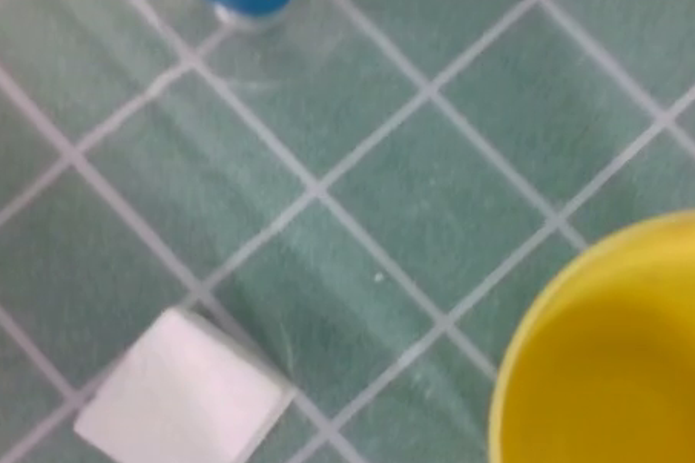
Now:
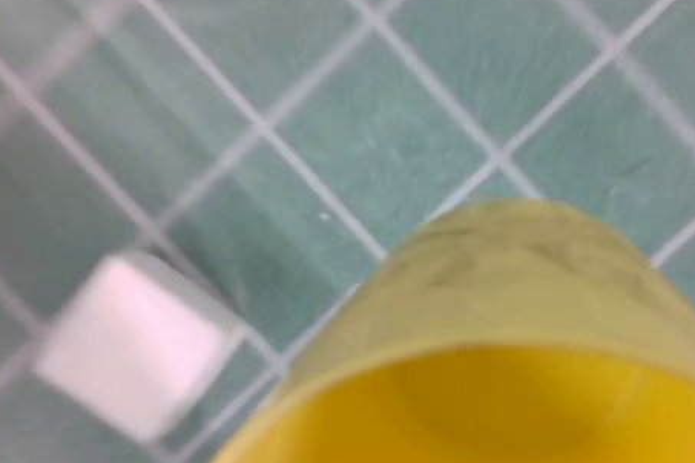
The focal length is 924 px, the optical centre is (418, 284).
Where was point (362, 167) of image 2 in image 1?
[417, 230]
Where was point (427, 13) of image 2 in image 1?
[481, 84]
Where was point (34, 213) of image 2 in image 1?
[76, 274]
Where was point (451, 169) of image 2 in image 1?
[507, 233]
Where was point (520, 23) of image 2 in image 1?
[572, 95]
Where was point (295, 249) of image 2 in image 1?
[346, 312]
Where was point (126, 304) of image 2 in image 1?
[179, 348]
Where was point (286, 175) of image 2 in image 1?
[338, 237]
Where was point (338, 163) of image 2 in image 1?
[392, 226]
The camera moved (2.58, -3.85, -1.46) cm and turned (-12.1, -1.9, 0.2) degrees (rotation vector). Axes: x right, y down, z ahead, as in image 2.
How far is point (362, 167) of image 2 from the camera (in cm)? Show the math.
In image 1: (417, 230)
Lens distortion: small
With the camera's turn undone = (417, 230) rotated by (12.1, 1.9, -0.2) degrees = (448, 29)
Shift in y = 29 - 167 = -138 px
Pixels from centre = 29 - 284 = -255 px
Depth = (focal length * move down - pixels from centre * move ahead) / shift = (924 * (-3.85) - (-255) * (-1.46)) / (-138) = (-3557.4 - 372.3) / (-138) = -3929.7 / (-138) = 28.5 cm
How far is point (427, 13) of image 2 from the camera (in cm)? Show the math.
In image 1: (481, 84)
Lens distortion: small
With the camera's turn undone = (481, 84) rotated by (12.1, 1.9, -0.2) degrees = (517, -135)
Shift in y = -135 - 13 = -148 px
Pixels from centre = -135 - 284 = -419 px
Depth = (focal length * move down - pixels from centre * move ahead) / shift = (924 * (-3.85) - (-419) * (-1.46)) / (-148) = (-3557.4 - 611.74) / (-148) = -4169.14 / (-148) = 28.2 cm
